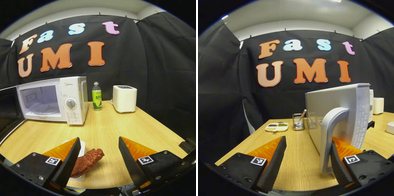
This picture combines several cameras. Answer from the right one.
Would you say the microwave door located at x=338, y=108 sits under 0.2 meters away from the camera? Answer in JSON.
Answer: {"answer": true}
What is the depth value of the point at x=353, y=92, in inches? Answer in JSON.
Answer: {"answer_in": 3.8}
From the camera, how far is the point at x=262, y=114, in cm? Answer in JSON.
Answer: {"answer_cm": 101.3}
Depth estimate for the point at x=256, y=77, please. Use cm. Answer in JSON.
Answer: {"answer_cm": 89.8}
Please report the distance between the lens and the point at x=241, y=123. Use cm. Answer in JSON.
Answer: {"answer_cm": 78.4}
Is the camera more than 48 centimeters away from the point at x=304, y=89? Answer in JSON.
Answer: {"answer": true}
